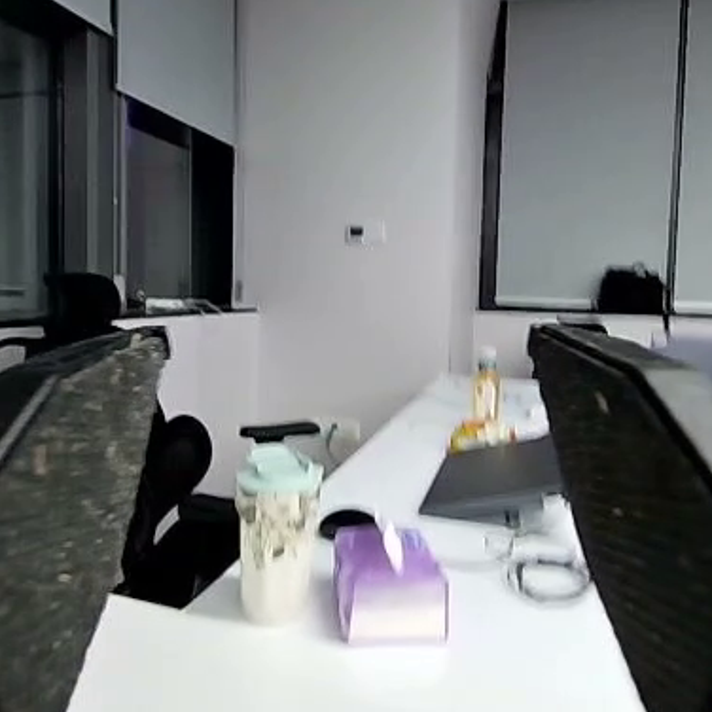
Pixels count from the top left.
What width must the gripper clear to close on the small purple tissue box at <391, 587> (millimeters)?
Around 107 mm.

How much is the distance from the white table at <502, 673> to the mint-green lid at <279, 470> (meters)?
Around 0.259 m.

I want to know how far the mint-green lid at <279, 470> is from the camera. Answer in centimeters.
Around 56.0 cm.

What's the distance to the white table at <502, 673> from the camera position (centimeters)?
Around 49.5 cm.

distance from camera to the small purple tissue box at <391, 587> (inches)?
Around 20.8 in.

